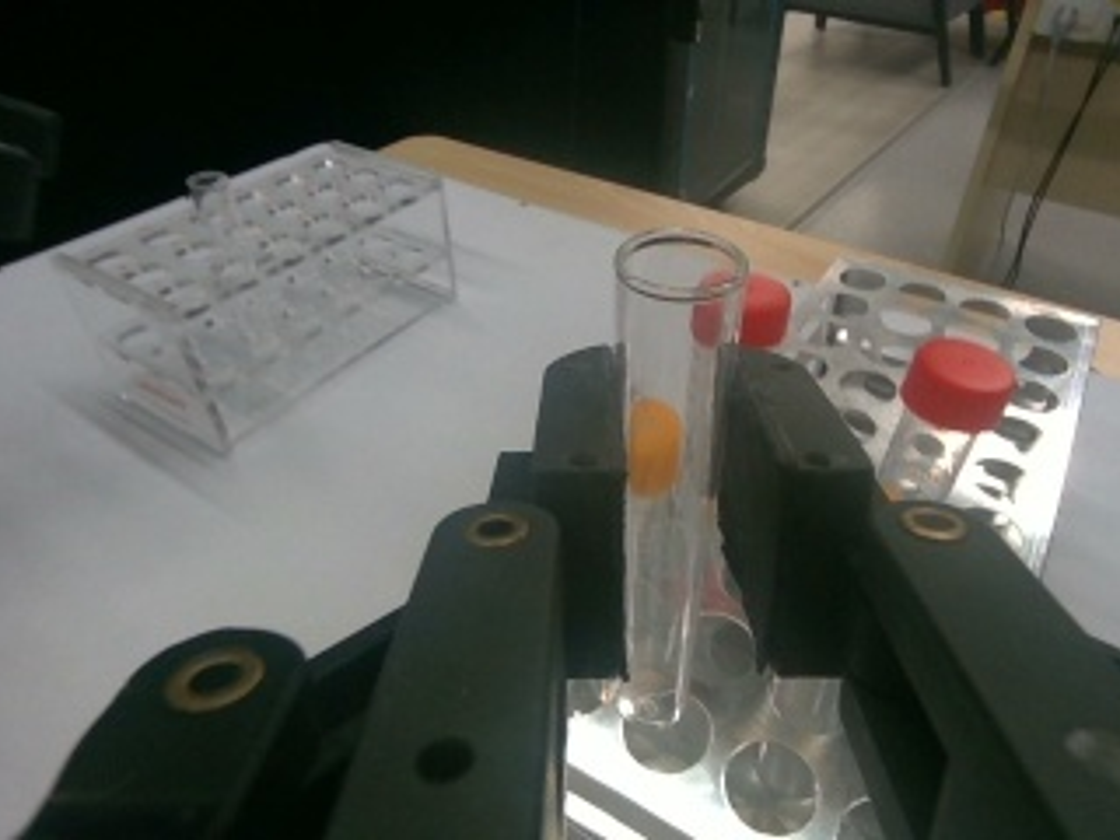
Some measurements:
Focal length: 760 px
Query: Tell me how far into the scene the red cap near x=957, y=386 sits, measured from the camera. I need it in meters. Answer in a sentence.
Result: The z-distance from the camera to the red cap near x=957, y=386 is 0.154 meters.
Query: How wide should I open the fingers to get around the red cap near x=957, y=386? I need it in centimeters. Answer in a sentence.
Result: In reality, the red cap near x=957, y=386 is 1.9 centimeters wide.
